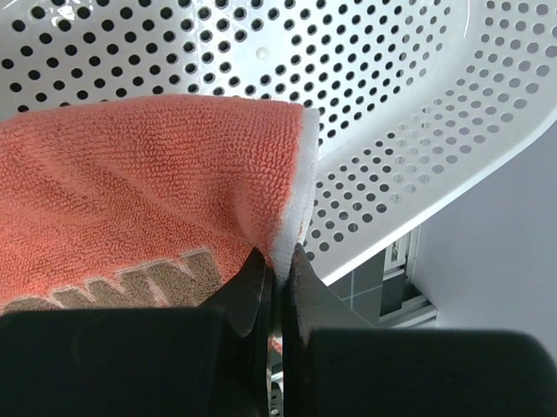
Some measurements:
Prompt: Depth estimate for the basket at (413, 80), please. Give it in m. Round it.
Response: roughly 0.29 m

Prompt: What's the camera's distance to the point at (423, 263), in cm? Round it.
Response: roughly 49 cm

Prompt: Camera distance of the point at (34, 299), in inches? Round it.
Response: roughly 6 in

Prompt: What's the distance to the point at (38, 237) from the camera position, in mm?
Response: roughly 148 mm

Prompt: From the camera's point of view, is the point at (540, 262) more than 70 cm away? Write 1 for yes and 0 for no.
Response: 0

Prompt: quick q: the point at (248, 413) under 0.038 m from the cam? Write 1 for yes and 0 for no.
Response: 0

